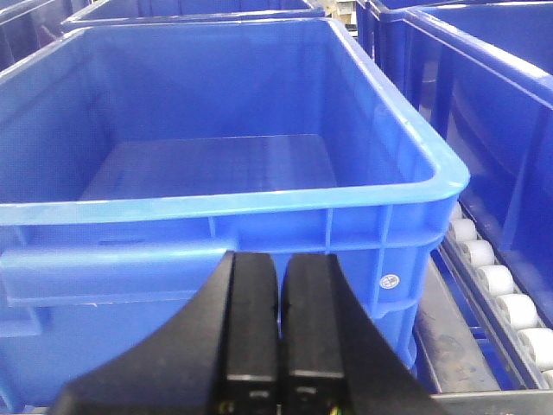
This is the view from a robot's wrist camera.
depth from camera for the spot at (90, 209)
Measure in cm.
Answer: Around 18.4 cm
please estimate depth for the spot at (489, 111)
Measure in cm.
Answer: Around 39.0 cm
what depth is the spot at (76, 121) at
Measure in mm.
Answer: Around 490 mm
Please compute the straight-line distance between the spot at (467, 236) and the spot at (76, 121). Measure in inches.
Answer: Around 17.5 in
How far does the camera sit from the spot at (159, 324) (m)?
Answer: Around 0.231 m
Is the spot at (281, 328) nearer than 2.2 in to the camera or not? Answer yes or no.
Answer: No
